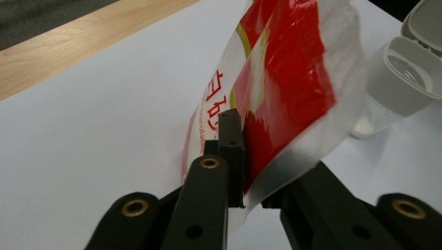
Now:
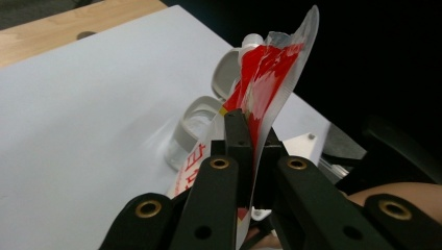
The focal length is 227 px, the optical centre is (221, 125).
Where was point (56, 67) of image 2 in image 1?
[206, 17]
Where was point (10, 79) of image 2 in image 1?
[173, 29]
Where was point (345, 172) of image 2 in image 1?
out of view
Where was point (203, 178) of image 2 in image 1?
on the gripper
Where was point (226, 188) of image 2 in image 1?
on the gripper
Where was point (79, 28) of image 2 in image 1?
out of view
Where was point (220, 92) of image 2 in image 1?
[416, 32]
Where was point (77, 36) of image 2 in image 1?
out of view
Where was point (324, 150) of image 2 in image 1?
hidden
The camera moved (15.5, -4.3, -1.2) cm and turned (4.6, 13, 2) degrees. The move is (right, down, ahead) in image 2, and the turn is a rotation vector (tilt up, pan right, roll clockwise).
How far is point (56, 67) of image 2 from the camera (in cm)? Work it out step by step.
Match in image 1: (206, 17)
Lens distortion: small
Corrected for the turn = (206, 17) rotated by (-4.6, -13, -2) degrees = (150, 36)
Shift in x = 150 − 56 = 94 px
Pixels from centre = 150 − 221 = -71 px
Depth = (focal length × move right − pixels from centre × move ahead) ÷ shift = (227 × 15.5 − (-71) × (-1.2)) ÷ 94 = (3518.5 − 85.2) ÷ 94 = 3433.3 ÷ 94 = 36.5 cm
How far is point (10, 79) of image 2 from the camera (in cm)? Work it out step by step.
Match in image 1: (173, 29)
Lens distortion: small
Corrected for the turn = (173, 29) rotated by (-4.6, -13, -2) degrees = (115, 46)
Shift in x = 115 − 10 = 105 px
Pixels from centre = 115 − 221 = -106 px
Depth = (focal length × move right − pixels from centre × move ahead) ÷ shift = (227 × 15.5 − (-106) × (-1.2)) ÷ 105 = (3518.5 − 127.2) ÷ 105 = 3391.3 ÷ 105 = 32.3 cm
